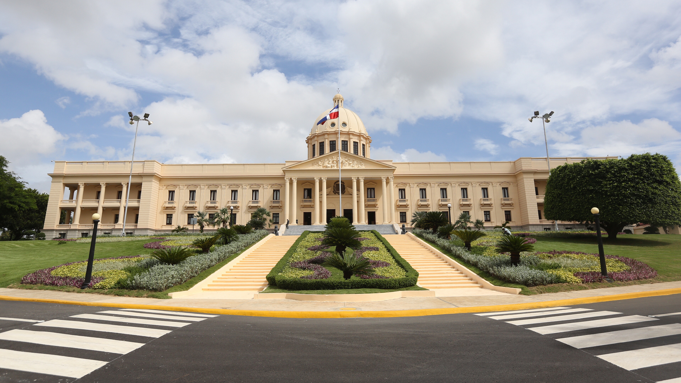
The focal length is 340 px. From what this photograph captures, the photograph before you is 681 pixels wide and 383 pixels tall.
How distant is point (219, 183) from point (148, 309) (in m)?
40.2

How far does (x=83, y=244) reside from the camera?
1150 inches

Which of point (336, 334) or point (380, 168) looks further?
point (380, 168)

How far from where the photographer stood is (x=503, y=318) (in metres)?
9.05

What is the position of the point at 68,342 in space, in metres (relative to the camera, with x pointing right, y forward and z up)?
(-4.80, 6.00, -2.67)

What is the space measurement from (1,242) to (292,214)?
27222 millimetres

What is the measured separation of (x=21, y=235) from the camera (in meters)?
56.8

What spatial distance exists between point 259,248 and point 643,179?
103 ft

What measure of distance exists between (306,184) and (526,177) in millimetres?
30935

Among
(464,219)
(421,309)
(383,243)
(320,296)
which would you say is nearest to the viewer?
(421,309)

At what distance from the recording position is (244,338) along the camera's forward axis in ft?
22.3

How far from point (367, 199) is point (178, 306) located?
124ft

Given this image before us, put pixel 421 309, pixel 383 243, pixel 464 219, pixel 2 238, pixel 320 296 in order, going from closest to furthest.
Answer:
pixel 421 309 < pixel 320 296 < pixel 383 243 < pixel 464 219 < pixel 2 238

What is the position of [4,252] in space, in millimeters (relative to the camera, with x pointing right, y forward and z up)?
(-23973, 24250, -4334)

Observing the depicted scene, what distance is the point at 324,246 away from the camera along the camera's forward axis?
74.7ft

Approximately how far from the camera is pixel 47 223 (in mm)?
45188

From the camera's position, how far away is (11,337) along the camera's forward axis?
20.5ft

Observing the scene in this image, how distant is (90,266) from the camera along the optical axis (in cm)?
1477

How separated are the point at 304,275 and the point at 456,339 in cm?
1035

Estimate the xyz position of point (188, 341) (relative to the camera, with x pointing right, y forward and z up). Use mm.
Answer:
(-2892, 6469, -2854)

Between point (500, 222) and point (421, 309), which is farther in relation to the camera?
point (500, 222)

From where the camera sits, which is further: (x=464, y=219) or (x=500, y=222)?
(x=500, y=222)

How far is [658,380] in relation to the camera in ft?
14.7
